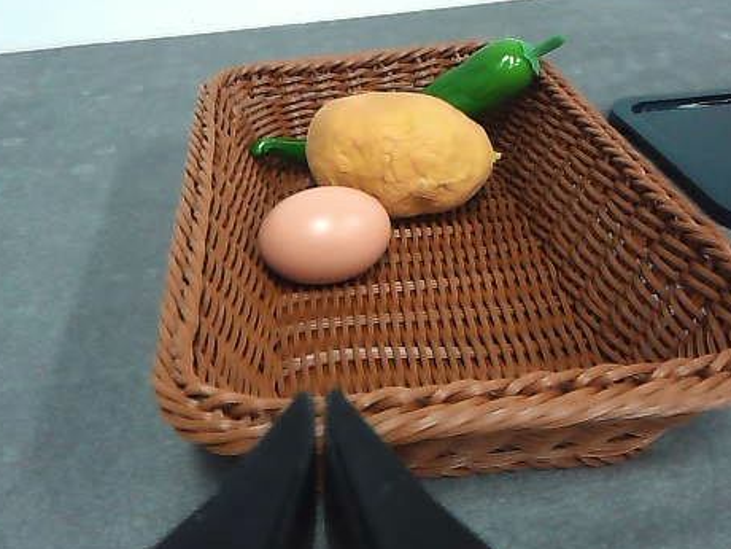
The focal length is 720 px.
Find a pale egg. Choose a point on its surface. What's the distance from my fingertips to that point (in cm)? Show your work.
Where the fingertips would meet: at (326, 413), depth ≈ 12.3 cm
Pale egg: at (324, 234), depth ≈ 30.9 cm
Forward = object depth - fingertip depth = 30.9 - 12.3 = 18.6 cm
Right of the fingertips ≈ 0.1 cm
Down from the fingertips ≈ -3.2 cm
Distance = sqrt(forward^2 + right^2 + down^2) = sqrt(18.6^2 + 0.1^2 + (-3.2)^2) = 18.9 cm
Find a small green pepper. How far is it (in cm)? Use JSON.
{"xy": [485, 75], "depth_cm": 38.6}
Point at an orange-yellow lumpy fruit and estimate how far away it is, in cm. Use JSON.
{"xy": [399, 151], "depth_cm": 33.6}
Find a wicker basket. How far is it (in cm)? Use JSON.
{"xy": [690, 317], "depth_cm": 24.9}
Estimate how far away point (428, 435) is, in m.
0.20
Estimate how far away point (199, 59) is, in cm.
63.7
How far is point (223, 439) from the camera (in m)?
0.20
